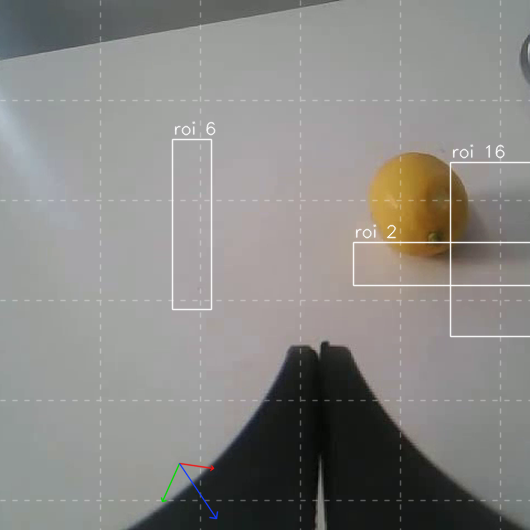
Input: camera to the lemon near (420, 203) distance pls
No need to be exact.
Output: It's about 28 cm away.
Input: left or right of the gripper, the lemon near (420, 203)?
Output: The answer is right.
